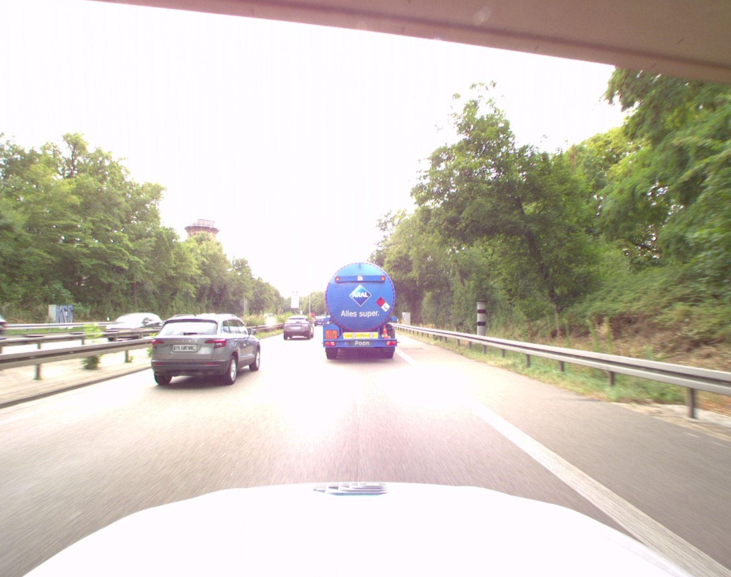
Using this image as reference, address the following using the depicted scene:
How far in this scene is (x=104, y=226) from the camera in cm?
3926

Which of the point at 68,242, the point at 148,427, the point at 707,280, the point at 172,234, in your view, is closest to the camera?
the point at 148,427

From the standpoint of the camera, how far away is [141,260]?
146 feet

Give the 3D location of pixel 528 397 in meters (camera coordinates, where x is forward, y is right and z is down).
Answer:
(8.22, 2.96, 2.00)

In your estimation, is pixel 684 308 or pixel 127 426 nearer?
pixel 127 426

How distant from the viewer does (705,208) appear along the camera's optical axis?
1140 centimetres

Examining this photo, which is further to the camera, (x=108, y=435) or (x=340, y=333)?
(x=340, y=333)

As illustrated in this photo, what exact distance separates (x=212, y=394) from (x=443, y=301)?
99.7 ft

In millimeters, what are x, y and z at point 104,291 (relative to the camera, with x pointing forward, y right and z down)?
(45901, -28017, 405)

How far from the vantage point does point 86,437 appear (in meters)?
5.39

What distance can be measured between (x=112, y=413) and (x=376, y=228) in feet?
237

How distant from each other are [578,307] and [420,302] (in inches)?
1366

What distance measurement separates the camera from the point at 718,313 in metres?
11.8

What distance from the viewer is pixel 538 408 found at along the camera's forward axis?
726 centimetres

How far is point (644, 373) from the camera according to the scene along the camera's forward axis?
7611 mm

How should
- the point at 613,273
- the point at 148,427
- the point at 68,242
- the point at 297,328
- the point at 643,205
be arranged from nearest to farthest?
the point at 148,427, the point at 643,205, the point at 613,273, the point at 297,328, the point at 68,242

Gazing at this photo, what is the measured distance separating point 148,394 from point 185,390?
73 centimetres

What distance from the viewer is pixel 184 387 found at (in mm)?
9612

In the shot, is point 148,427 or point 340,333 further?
point 340,333

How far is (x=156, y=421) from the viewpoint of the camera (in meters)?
6.28

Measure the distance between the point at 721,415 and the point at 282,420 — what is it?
7148 mm

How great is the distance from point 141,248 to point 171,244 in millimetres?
6747

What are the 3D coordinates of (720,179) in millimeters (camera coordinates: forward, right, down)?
(11103, 8327, -2505)
